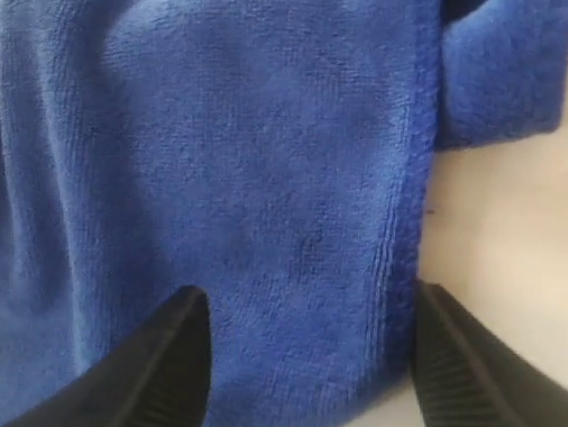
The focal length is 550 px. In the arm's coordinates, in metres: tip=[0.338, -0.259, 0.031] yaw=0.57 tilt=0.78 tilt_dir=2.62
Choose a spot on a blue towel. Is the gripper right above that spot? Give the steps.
Blue towel: at (218, 112)
Going straight down, the gripper lands at: (313, 326)
Gap right in the image ≈ -0.018 m
Gap up in the image ≈ 0.048 m
Image right, in the arm's axes = (cos(yaw), sin(yaw)) = (cos(0.57), sin(0.57)) = (0.842, 0.540)
Image up, in the arm's axes = (-sin(yaw), cos(yaw)) = (-0.540, 0.842)
Move = gap right × image right + gap up × image up = -0.018 × (0.842, 0.540) + 0.048 × (-0.540, 0.842) = (-0.041, 0.031) m
Target = tip + move = (0.338, -0.259) + (-0.041, 0.031) = (0.297, -0.228) m
Length of the move = √((-0.041)² + 0.031²) = 0.051 m
Lined up (within 0.02 m)? 0.051 ≥ 0.02, so no
